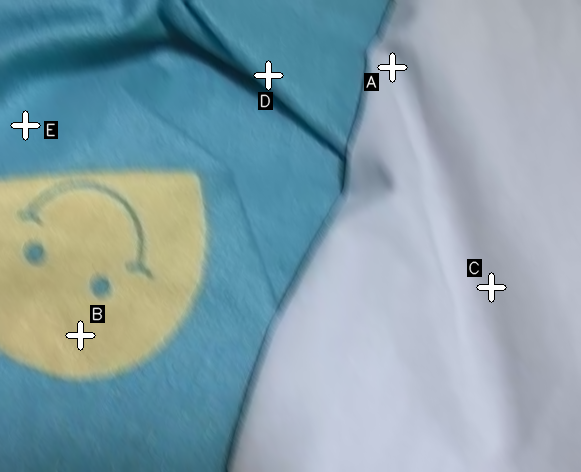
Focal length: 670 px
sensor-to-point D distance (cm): 22
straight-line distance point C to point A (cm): 9
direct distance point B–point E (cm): 7
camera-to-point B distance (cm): 17
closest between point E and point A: point E
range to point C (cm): 21
